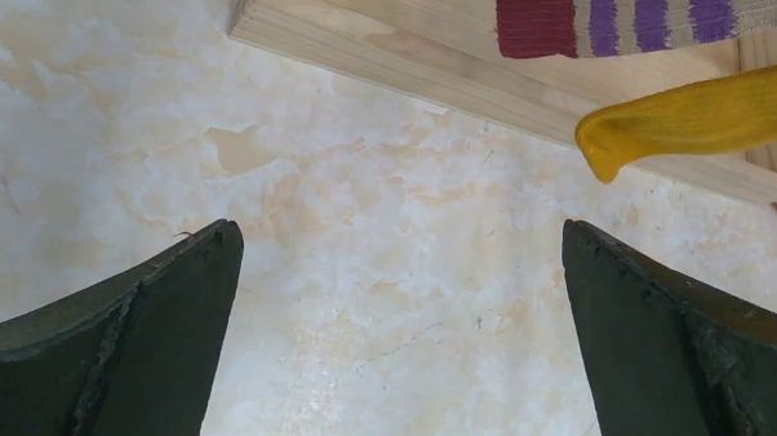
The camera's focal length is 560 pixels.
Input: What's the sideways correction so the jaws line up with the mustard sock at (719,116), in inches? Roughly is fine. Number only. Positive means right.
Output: 5
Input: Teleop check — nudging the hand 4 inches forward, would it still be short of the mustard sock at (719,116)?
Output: no
